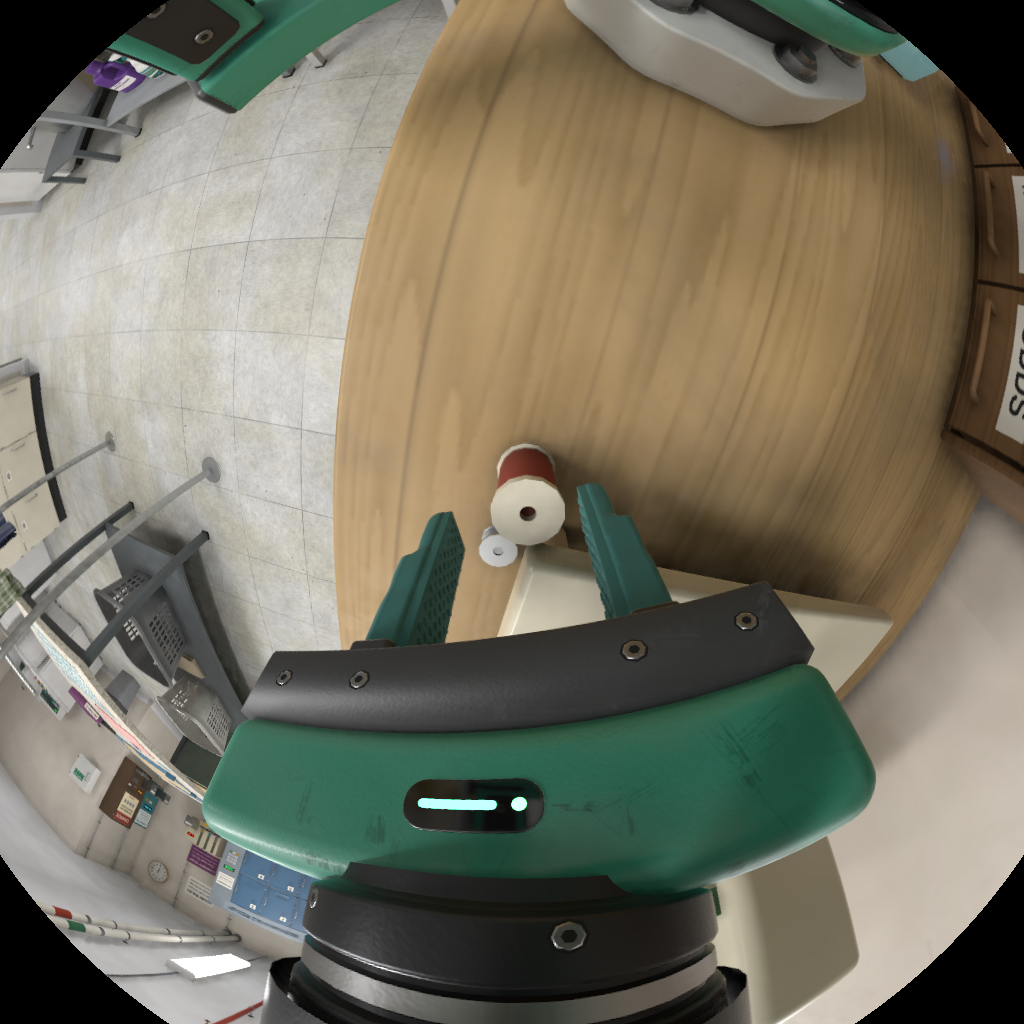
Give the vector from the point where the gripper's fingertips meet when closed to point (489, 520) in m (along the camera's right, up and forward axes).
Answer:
(-0.015, -0.002, 0.051)

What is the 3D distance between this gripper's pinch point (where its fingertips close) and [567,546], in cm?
4.9

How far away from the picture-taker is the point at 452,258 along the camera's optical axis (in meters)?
0.141

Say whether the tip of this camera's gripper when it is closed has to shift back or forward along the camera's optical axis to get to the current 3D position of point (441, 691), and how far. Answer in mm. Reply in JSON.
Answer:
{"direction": "back", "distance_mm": 96}

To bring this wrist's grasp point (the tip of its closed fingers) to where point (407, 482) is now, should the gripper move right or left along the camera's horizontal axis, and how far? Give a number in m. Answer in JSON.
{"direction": "left", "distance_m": 0.059}

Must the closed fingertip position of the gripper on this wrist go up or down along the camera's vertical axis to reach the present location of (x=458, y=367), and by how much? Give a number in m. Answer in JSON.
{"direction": "up", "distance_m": 0.071}

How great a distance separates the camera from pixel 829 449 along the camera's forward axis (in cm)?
17.5

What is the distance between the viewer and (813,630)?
168 mm

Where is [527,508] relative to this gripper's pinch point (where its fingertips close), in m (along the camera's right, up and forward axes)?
(0.004, 0.004, -0.002)

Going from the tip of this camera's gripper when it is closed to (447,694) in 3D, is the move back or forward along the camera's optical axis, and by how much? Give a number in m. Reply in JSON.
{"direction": "back", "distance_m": 0.097}

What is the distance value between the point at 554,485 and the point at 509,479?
0.059ft

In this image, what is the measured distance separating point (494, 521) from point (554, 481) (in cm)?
3.3

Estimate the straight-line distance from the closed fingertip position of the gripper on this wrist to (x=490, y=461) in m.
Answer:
0.047

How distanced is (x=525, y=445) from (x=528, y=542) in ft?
0.172

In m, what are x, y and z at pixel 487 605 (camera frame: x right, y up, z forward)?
(-0.016, -0.060, 0.234)

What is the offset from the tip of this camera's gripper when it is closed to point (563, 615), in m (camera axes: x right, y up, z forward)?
(0.020, -0.042, 0.004)

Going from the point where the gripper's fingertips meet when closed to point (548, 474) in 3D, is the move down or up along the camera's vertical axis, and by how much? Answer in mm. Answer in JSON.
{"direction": "up", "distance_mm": 19}

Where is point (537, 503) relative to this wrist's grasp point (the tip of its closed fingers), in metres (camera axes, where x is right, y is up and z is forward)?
(0.007, 0.006, -0.008)

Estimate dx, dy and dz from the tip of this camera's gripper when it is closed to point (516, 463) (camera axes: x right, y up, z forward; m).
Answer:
(-0.001, 0.024, 0.010)

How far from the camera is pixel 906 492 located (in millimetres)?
184
